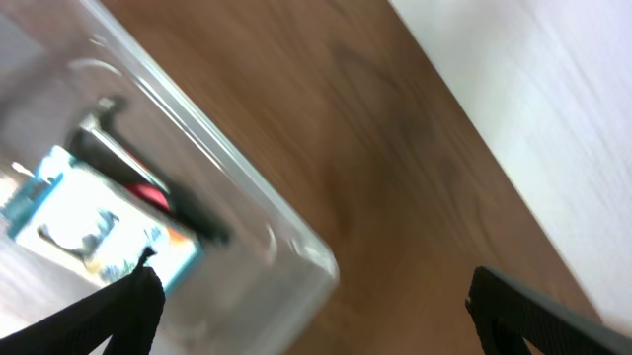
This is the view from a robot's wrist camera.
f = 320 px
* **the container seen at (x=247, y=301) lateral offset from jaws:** 0.075 m left.
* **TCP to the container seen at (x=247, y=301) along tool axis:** 0.196 m.
